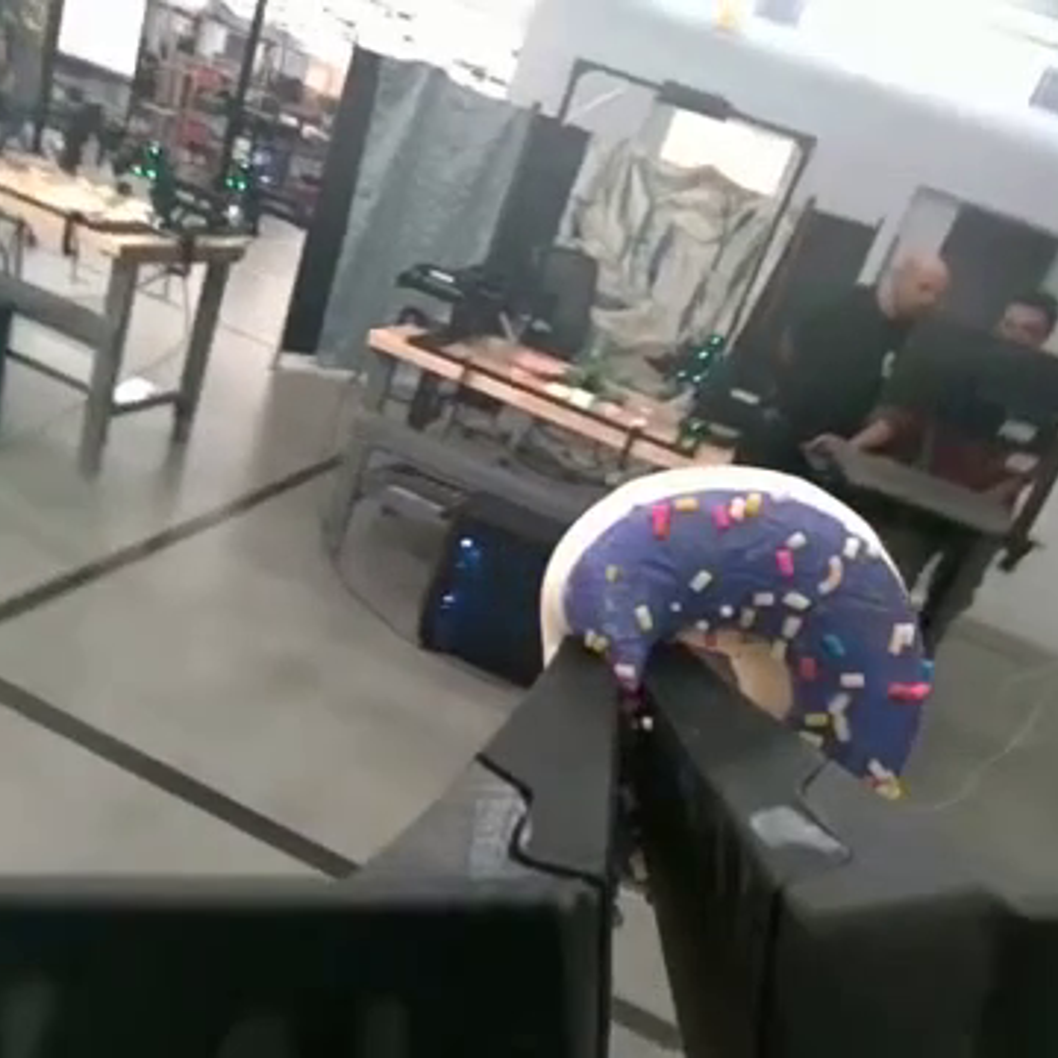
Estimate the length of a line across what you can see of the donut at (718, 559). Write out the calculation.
Real size ≈ 4.7 cm
Edge pixels: (572, 528), (929, 671)
Size in pixels = √((929 - 572)² + (671 - 528)²) = 385 px
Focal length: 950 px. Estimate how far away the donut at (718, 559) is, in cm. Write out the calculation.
Depth = focal length × real size / size in pixels = 950 × 4.7 / 385 = 11.6 cm
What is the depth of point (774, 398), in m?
3.08
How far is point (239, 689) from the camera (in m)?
2.34
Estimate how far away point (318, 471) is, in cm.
373.3
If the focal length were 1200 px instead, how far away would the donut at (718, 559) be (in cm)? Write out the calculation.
Depth = focal length × real size / size in pixels = 1200 × 4.7 / 385 = 14.6 cm
